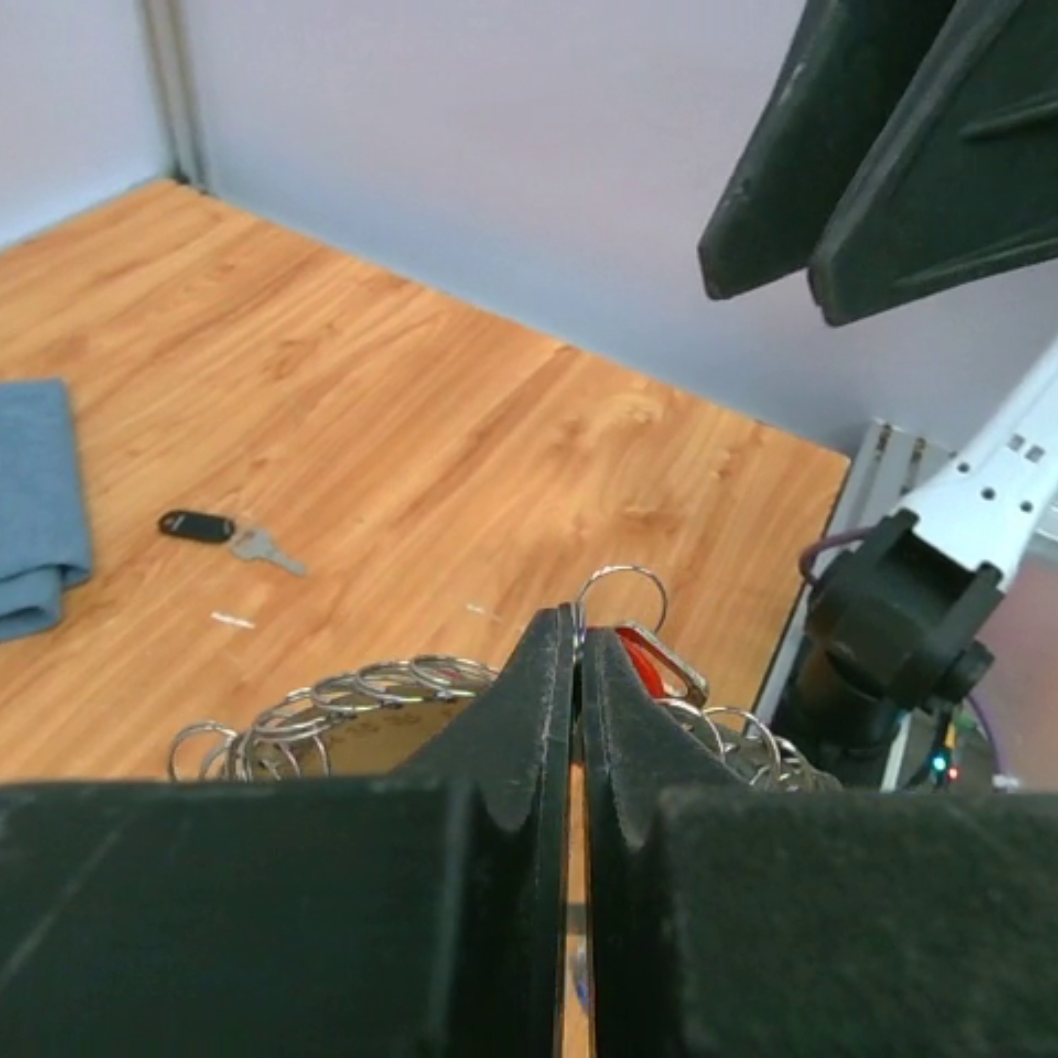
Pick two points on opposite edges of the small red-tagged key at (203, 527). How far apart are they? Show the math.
True span ≈ 4.9 cm
Edges: (159, 520), (235, 533)
Span in the image = √((235 - 159)² + (533 - 520)²) = 77 px
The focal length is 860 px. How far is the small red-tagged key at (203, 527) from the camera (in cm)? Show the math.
Distance = focal length · true span / span in the image = 860 · 4.9 / 77 = 54.7 cm
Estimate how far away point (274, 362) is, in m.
0.671
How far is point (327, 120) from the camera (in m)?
0.784
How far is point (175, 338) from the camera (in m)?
0.672
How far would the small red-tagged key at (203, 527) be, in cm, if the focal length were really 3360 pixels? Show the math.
Distance = focal length · true span / span in the image = 3360 · 4.9 / 77 = 213.8 cm
